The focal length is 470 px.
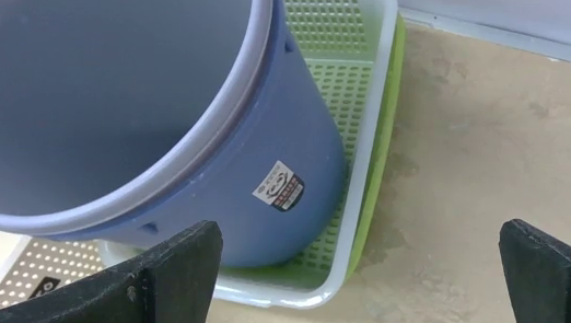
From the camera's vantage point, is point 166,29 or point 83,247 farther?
point 83,247

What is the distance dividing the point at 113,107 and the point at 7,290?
1.125ft

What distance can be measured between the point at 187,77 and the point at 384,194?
9.55 inches

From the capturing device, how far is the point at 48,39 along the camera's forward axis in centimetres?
40.9

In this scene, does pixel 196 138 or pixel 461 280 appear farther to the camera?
pixel 461 280

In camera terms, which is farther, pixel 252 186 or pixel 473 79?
pixel 473 79

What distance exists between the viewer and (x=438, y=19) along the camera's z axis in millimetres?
589

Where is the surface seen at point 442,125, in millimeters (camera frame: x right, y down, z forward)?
(181, -42, 526)

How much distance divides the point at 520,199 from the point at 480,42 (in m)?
0.203

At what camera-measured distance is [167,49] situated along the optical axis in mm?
469

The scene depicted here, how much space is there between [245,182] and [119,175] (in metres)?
0.212

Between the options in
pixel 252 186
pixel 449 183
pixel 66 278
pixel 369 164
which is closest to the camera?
pixel 252 186

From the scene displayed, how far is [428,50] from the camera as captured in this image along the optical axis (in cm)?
56.9

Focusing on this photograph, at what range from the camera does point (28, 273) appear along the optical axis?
65.5 cm

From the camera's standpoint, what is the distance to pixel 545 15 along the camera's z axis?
508mm

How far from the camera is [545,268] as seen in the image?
0.104m

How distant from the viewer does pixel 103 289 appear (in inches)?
3.77

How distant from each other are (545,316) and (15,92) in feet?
1.317

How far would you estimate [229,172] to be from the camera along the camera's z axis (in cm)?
29.4

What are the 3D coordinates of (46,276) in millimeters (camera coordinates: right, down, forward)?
(-297, 146, 644)

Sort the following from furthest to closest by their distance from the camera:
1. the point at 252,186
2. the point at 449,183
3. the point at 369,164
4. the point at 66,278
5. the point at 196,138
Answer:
the point at 66,278 > the point at 449,183 > the point at 369,164 > the point at 252,186 > the point at 196,138

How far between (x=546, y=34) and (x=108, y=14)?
47.0 centimetres

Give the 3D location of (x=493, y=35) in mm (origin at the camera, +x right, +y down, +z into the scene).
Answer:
(256, -155, 551)
